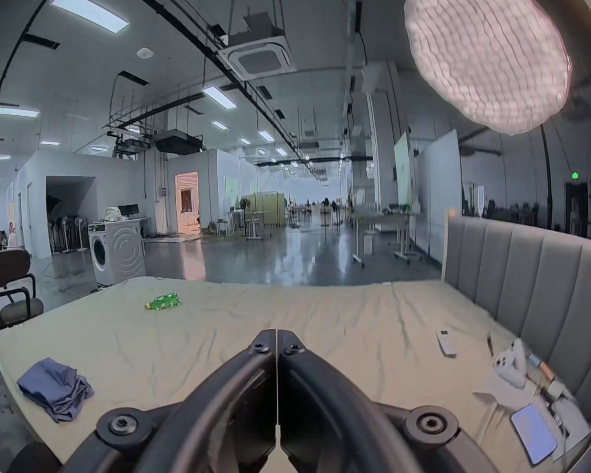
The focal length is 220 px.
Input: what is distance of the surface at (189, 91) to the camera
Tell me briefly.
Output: The camera depth at the surface at (189, 91) is 555 cm.
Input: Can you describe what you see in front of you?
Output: I see my closed black gripper over a bed with a folded cloth, a crinkled packet and a few small items on it, in a large open indoor space with a washing machine and tables further back.
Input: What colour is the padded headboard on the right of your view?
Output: Grey
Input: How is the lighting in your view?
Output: Ceiling lights illuminate the room, though the upper parts of the space look fairly dim.
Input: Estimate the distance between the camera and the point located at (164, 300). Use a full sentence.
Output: The point located at (164, 300) has a depth from the camera of 89 cm.
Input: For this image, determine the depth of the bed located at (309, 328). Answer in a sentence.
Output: The distance from the camera to the bed located at (309, 328) comes out to 75 cm.
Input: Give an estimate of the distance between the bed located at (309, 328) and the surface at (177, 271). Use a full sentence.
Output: A string stretched from the bed located at (309, 328) to the surface at (177, 271) would measure 314 cm.
